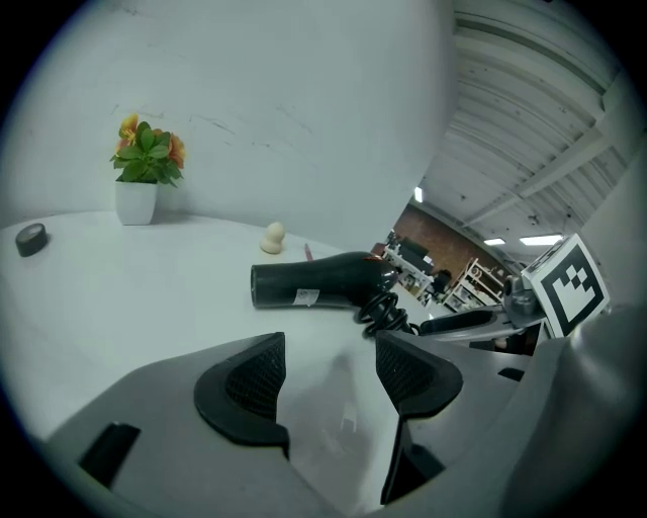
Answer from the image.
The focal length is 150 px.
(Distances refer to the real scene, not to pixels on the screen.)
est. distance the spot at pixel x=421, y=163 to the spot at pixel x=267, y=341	150.0 centimetres
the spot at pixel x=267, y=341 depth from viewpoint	7.4 centimetres
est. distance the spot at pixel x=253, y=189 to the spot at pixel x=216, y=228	12.5 centimetres
